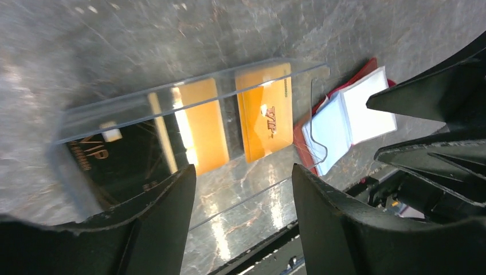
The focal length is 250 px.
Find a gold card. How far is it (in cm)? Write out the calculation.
Pixel: (265, 101)
Edges: (262, 67), (272, 152)
Size in the image = √((272 − 262)² + (152 − 67)²) = 86 px
Physical size ≈ 8.6 cm
Depth = focal length × physical size / size in the image = 250 × 8.6 / 86 = 25.0 cm
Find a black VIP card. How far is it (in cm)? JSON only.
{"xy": [125, 160], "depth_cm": 17.2}
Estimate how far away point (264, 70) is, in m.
0.228
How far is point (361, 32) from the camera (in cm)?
30.1
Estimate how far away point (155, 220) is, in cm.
8.0
